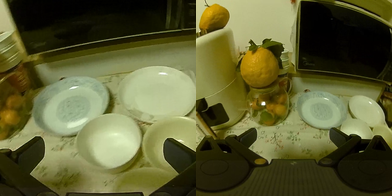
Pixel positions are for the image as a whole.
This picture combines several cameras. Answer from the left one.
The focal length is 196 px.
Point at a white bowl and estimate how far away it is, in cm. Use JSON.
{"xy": [109, 141], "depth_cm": 37.8}
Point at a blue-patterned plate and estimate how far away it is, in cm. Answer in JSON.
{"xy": [72, 104], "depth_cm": 48.4}
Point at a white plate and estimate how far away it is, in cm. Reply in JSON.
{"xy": [158, 93], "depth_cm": 46.7}
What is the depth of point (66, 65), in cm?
57.4
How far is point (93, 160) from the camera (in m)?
0.347
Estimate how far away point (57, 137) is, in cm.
41.9
